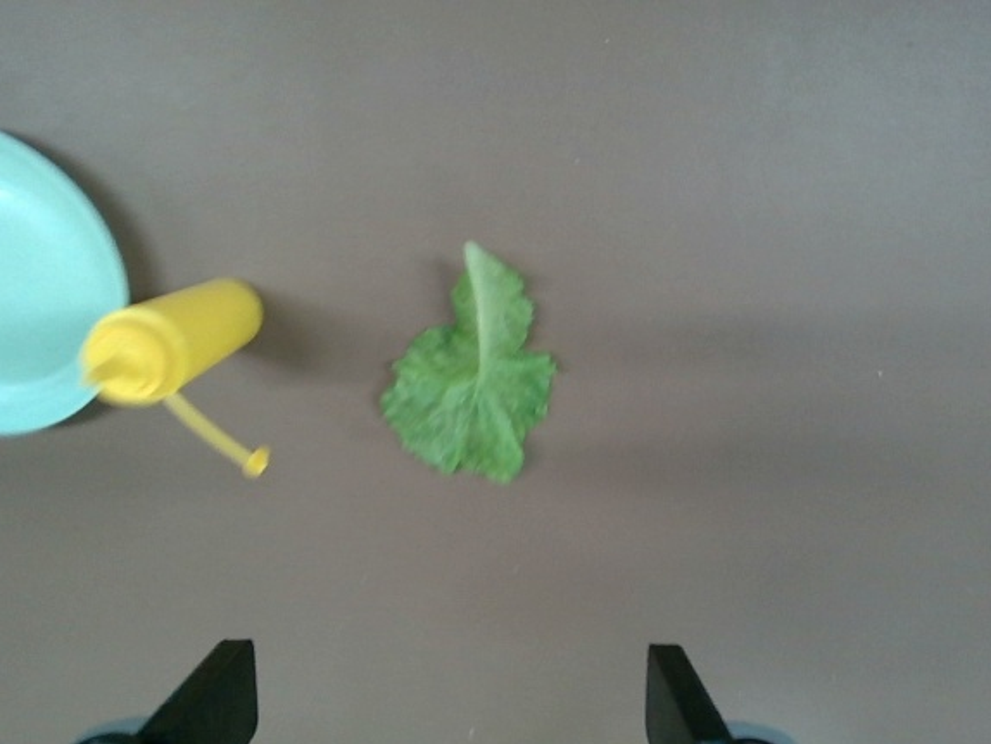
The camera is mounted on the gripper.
(1) Were this image turned on its side counterclockwise, would the yellow squeeze bottle at column 145, row 349 be shown above or below the lettuce leaf?
Solution: below
(2) Which way does the yellow squeeze bottle at column 145, row 349 slide in the picture if it's pulled away from the lettuce leaf, right or left?
Solution: left
(3) Would taping a card over the left half of the image leave the mint-green plate at column 35, row 271 mostly uncovered?
Solution: no
(4) A laser rangefinder at the camera fires one pulse that strikes both the lettuce leaf and the yellow squeeze bottle at column 145, row 349. Does the reflection off the lettuce leaf come back earlier?
Solution: no
